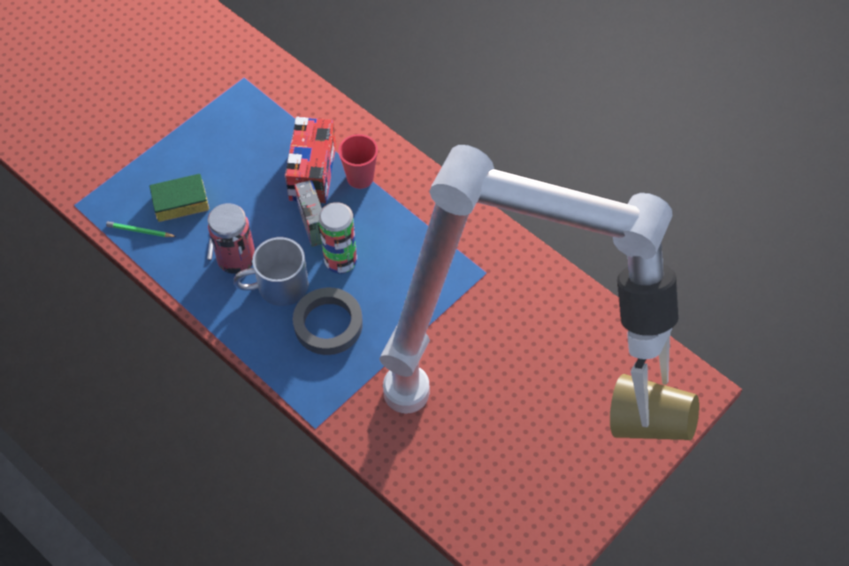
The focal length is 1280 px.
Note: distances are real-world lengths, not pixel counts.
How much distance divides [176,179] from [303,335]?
371 millimetres

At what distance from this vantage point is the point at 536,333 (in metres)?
2.025

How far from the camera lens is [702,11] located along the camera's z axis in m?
3.521

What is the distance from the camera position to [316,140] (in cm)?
213.1

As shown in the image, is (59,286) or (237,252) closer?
(237,252)

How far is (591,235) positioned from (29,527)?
4.961 ft

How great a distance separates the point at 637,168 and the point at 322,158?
1.345 m

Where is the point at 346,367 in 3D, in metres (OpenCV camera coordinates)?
(-0.122, 0.132, 1.995)

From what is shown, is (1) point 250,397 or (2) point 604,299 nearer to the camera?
(2) point 604,299

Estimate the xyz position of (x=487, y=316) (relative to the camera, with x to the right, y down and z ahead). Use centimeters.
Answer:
(10.1, 5.3, 204.2)

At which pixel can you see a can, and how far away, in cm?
(338, 238), 198.7 cm

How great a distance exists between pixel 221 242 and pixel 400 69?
153.3cm

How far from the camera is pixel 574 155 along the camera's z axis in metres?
3.273

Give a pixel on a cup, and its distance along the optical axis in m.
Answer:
(358, 159), 2.172 m

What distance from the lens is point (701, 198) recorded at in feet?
10.507

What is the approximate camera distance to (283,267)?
2.084 meters

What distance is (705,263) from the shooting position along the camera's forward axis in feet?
10.189

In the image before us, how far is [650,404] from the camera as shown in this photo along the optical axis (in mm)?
1629

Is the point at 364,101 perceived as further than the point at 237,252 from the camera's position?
Yes
